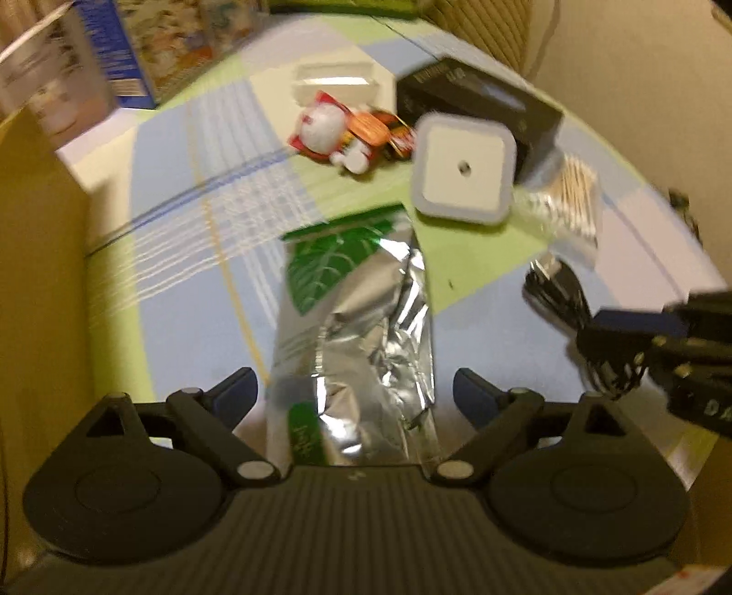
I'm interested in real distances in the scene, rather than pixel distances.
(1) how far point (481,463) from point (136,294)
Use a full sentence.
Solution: The direct distance between point (481,463) and point (136,294) works out to 23.3 cm.
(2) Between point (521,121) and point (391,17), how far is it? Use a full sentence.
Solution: The actual distance between point (391,17) and point (521,121) is close to 36.2 cm.
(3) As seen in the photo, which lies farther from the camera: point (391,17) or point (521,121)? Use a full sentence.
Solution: When point (391,17) and point (521,121) are compared by camera distance, the farther is point (391,17).
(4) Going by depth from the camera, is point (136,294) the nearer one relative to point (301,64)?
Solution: yes
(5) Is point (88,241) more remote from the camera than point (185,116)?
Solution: no
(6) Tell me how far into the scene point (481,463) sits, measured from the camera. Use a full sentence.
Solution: Point (481,463) sits 6.1 cm from the camera.
